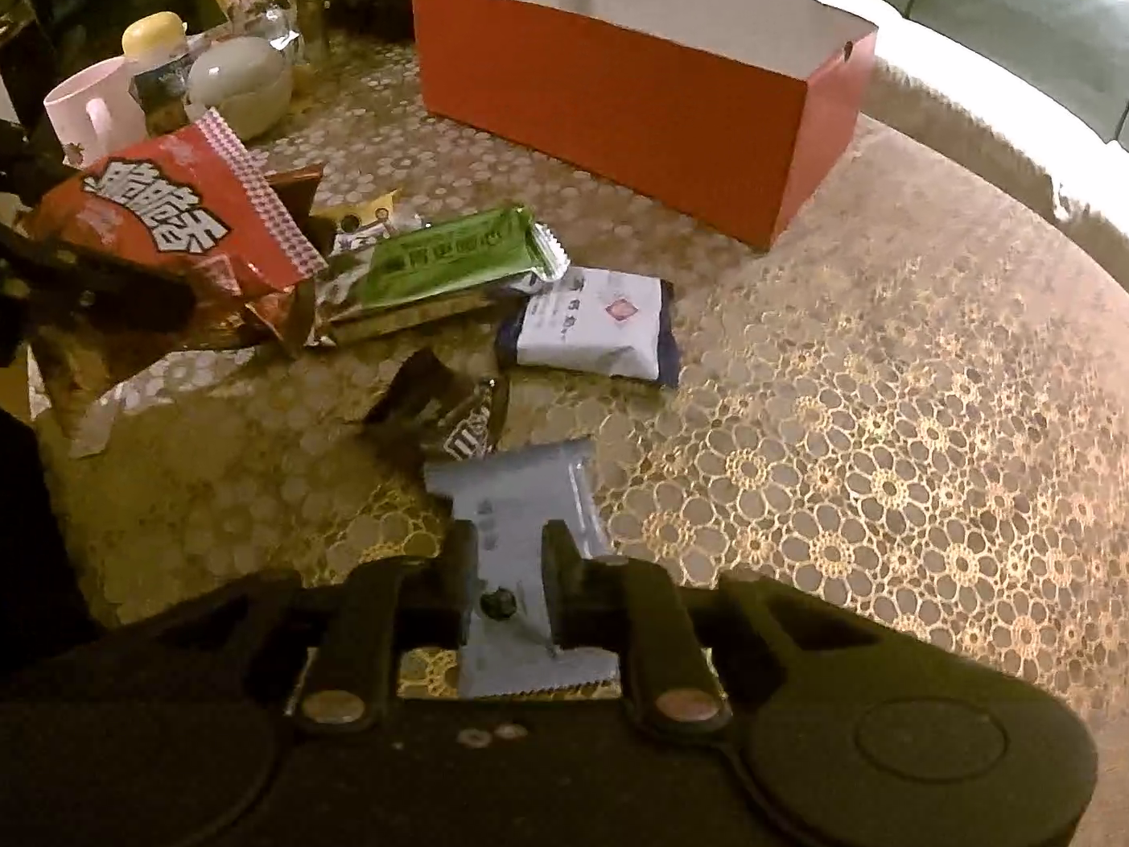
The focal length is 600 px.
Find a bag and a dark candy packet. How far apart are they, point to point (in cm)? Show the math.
Bag: pixel (180, 217), depth ≈ 16.7 cm
Dark candy packet: pixel (446, 411), depth ≈ 21.9 cm
Offset across the image ≈ 10.4 cm
Depth offset = 21.9 - 16.7 = 5.2 cm
Total distance = √(offset across the image² + depth offset²) = √(10.4² + 5.2²) = 11.6 cm
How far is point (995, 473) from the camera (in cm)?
22.1
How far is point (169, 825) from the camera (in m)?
0.04
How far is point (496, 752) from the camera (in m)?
0.05
